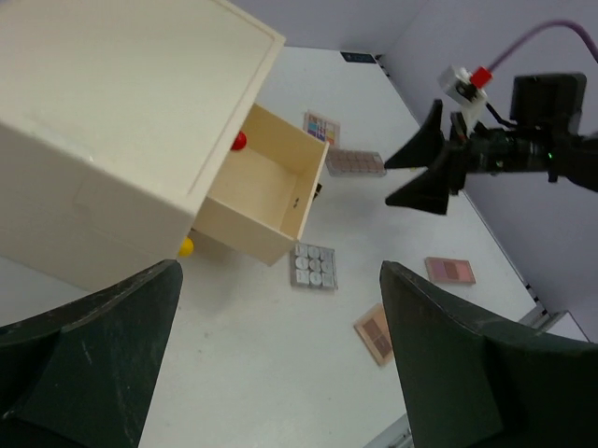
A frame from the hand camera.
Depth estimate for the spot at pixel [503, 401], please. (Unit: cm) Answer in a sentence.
The camera sees the spot at pixel [503, 401] at a depth of 6.2cm.
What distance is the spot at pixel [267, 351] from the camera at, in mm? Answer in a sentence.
The spot at pixel [267, 351] lies at roughly 455mm from the camera.
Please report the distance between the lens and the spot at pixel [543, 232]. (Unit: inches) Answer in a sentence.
The range from the camera to the spot at pixel [543, 232] is 30.1in.
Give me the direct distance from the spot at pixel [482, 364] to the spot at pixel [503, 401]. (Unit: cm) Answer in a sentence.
From the spot at pixel [482, 364] to the spot at pixel [503, 401] it is 0.8cm.
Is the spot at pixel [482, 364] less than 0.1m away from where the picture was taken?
Yes
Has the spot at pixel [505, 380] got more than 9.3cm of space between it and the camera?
No
